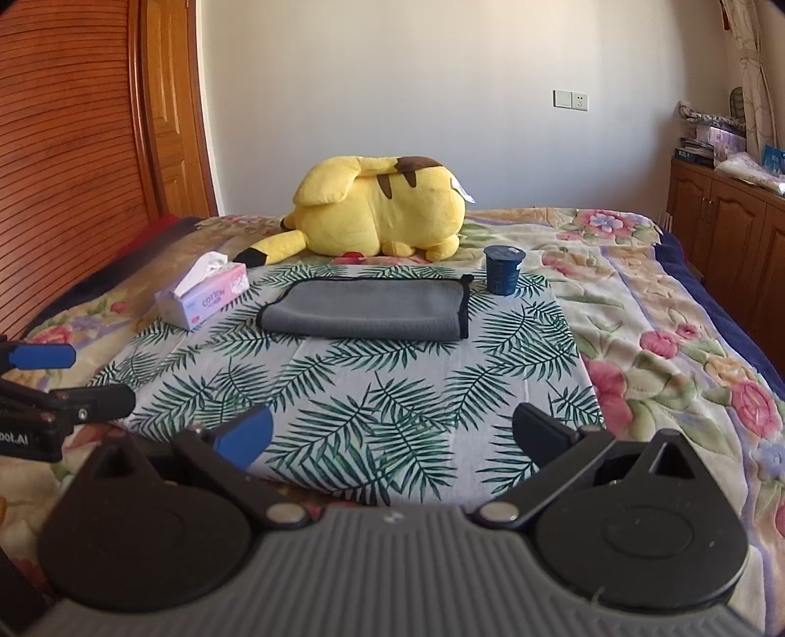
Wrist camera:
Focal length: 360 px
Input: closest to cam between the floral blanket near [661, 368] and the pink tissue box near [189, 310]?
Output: floral blanket
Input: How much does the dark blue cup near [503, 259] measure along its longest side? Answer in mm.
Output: 81
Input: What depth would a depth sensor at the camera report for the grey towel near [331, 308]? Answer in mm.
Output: 533
